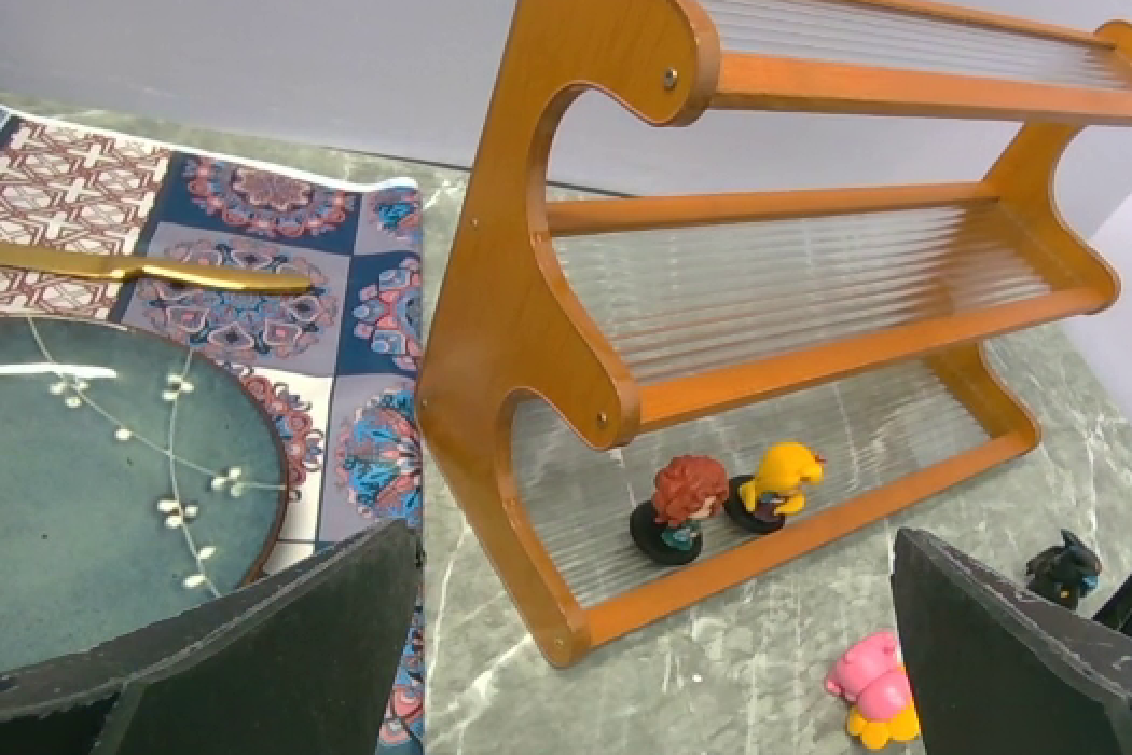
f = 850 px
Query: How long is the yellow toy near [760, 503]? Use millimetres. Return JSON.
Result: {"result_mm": 68}
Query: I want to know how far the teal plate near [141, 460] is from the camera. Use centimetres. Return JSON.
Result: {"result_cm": 41.9}
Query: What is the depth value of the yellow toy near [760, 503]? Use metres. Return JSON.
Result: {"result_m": 0.533}
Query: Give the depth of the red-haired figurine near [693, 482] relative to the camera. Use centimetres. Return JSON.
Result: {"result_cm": 47.1}
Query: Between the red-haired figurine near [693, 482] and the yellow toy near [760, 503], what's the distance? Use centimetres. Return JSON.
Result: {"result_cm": 7.7}
